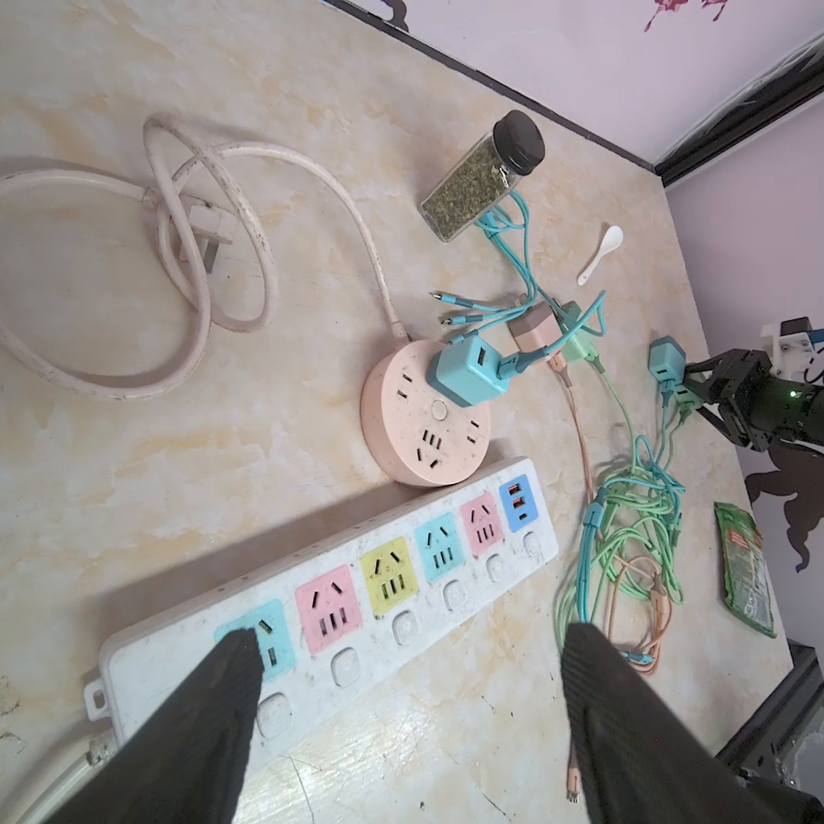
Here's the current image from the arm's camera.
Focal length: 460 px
Q: An instruction says 'move ___ from the power strip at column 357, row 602 to reach the spice jar' in the camera's view. Which word would make it wrong, right or left?
A: left
Q: A vertical line sweeps across the photo from right to left. Which does it reach last, the spice jar or the power strip?
A: the power strip
